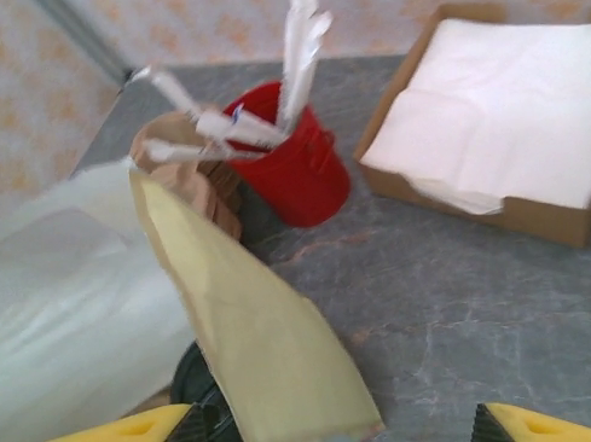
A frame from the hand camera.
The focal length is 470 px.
With sorted(objs, key=lambda o: o.x), would the cardboard box located at <566, 226> appear after or before a detection at the image's centre column?
Answer:
after
To get the cardboard box located at <566, 226> more centred, should the arm rotate the camera a bit left?
Answer:
no
